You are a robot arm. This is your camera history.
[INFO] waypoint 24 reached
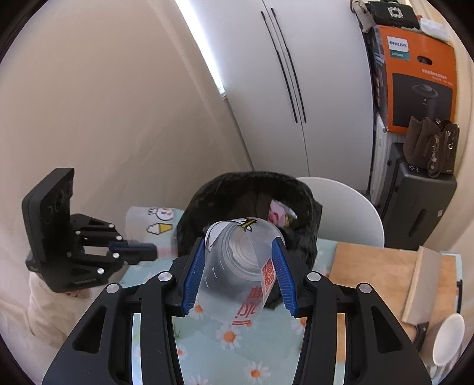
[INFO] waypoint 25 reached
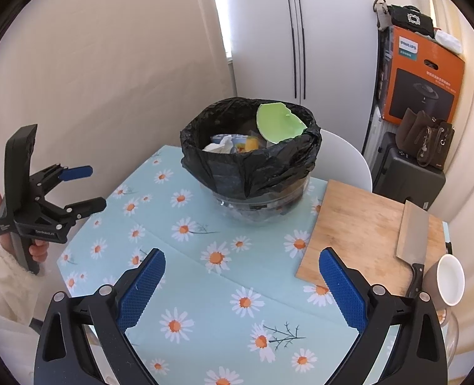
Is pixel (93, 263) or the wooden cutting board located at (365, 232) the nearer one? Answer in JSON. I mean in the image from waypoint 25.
{"value": "wooden cutting board located at (365, 232)"}
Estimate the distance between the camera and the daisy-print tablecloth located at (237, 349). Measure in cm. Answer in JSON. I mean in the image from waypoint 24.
{"value_cm": 27.5}
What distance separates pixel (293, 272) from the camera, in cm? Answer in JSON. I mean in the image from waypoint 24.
{"value_cm": 8.3}
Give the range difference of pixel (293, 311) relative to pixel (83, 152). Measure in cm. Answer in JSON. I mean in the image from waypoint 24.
{"value_cm": -35.1}
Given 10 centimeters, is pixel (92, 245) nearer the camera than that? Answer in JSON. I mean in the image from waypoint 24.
{"value": false}
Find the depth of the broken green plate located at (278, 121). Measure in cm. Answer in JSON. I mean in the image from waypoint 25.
{"value_cm": 29.3}
